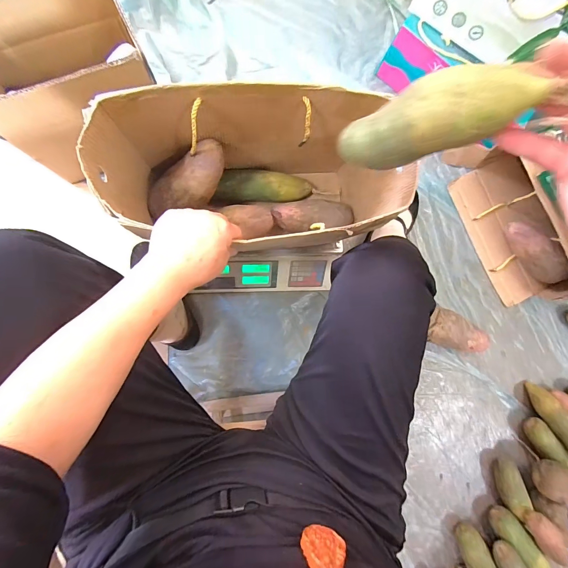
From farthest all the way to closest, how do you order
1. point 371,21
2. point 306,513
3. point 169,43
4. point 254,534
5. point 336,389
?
point 371,21 → point 169,43 → point 336,389 → point 306,513 → point 254,534

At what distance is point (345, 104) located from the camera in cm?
40.2

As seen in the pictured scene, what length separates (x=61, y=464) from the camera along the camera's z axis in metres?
0.235

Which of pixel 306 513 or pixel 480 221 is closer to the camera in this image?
pixel 306 513

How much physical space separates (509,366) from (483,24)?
2.456ft

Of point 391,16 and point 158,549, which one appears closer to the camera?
point 158,549

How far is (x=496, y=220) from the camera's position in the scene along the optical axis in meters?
0.783

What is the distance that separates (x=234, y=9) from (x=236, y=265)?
0.652 metres

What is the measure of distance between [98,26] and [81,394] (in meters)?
0.630

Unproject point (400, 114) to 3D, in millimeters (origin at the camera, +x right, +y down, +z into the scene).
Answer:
(97, -141, 261)

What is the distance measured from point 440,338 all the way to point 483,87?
1.939 feet

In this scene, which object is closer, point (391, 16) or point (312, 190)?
point (312, 190)

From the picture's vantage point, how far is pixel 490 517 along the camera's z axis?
0.714m

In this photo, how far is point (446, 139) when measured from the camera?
0.774ft

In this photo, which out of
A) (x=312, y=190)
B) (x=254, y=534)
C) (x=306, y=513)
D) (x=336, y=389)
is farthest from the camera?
(x=312, y=190)

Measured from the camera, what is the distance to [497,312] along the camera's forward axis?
2.571 ft

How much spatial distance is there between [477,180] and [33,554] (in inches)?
38.83

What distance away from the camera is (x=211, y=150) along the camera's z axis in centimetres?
46.7

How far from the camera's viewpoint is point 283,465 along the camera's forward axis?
33.2 cm

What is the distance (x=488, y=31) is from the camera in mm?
617

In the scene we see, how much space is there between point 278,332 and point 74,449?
485 millimetres

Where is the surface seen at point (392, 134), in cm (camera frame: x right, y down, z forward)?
(9.3, -12.8, 27.0)

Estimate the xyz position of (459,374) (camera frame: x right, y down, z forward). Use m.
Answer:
(0.425, 0.220, 0.762)
